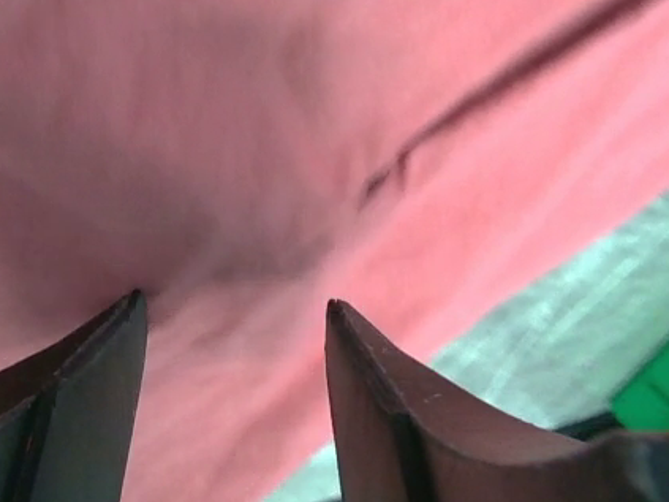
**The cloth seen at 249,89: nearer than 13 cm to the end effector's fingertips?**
yes

